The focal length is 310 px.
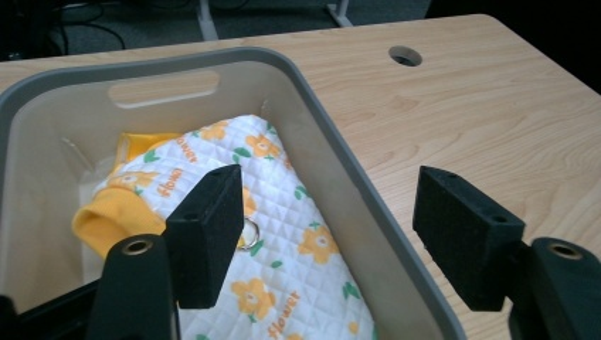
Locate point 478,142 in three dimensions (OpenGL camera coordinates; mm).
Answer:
(204, 32, -352)

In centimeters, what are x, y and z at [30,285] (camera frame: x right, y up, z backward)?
(-14.2, -6.0, -16.0)

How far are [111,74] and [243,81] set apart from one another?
0.10 meters

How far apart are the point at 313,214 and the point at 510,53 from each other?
1.520 feet

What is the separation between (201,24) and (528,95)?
137.4cm

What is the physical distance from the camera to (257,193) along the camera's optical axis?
0.764 ft

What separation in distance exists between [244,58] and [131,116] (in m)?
0.10

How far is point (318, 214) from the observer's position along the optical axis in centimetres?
23.3

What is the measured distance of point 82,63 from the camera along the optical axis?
32.9cm

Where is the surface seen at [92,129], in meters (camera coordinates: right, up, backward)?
(-0.161, 0.032, -0.236)

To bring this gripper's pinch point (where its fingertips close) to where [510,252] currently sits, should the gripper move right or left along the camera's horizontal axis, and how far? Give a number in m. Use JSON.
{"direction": "right", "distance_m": 0.038}

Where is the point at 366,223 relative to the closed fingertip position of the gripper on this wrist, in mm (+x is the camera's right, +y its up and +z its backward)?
(31, -26, -79)

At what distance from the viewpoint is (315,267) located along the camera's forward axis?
8.24 inches

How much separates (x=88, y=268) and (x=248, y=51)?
20.0cm

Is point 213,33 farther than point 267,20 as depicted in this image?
No

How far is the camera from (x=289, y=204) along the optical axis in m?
0.23

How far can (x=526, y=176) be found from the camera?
1.083ft

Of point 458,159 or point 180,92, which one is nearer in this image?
point 180,92

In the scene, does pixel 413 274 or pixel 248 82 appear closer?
pixel 413 274

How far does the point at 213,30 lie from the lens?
1.40 m

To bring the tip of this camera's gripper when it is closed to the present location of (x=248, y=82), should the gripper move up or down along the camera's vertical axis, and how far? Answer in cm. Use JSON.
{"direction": "up", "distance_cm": 8.3}

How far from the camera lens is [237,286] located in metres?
0.20

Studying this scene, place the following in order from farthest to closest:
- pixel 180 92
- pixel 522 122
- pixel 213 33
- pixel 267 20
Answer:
pixel 267 20 → pixel 213 33 → pixel 522 122 → pixel 180 92

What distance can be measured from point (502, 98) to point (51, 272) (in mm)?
501

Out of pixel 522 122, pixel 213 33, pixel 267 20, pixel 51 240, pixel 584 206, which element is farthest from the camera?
pixel 267 20

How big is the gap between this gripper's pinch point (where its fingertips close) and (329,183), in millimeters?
112

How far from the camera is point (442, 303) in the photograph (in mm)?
149
